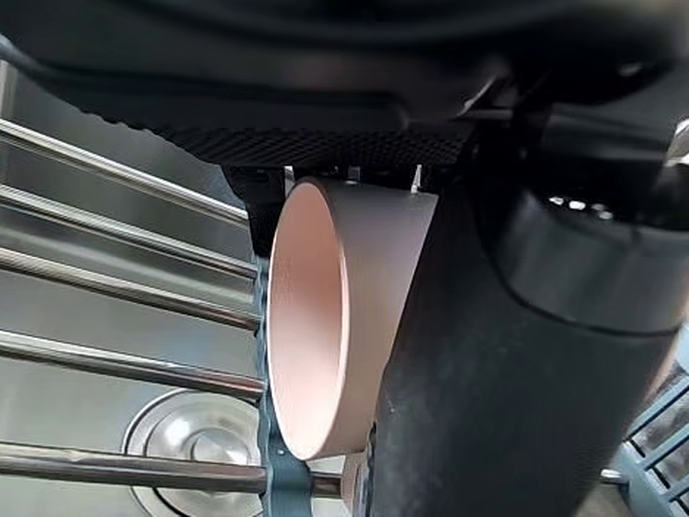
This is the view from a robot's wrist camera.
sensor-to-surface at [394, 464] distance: 7 centimeters
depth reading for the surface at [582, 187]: 5 centimeters
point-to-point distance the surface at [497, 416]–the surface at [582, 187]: 3 centimeters
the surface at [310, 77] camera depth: 5 centimeters
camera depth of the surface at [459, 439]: 6 centimeters
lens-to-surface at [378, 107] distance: 6 centimeters
